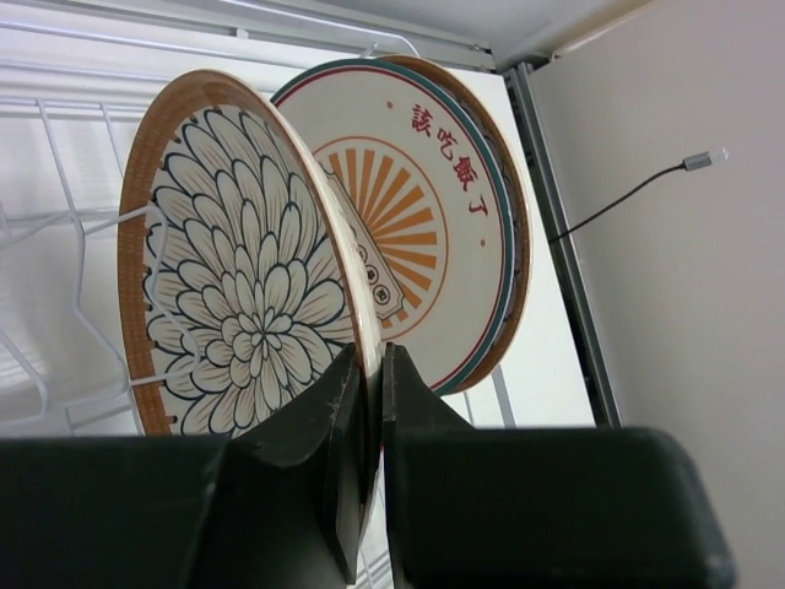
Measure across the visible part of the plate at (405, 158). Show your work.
Physical size ≈ 17.2 cm
Edges: (351, 60), (486, 352)
Size in pixels = √((486 - 351)² + (352 - 60)²) = 322 px
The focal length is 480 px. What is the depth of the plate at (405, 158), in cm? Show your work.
Distance = focal length × physical size / size in pixels = 480 × 17.2 / 322 = 25.6 cm
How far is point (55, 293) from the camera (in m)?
0.27
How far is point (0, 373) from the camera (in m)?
0.24
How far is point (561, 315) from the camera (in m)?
0.67
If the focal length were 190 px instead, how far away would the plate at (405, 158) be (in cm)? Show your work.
Distance = focal length × physical size / size in pixels = 190 × 17.2 / 322 = 10.1 cm
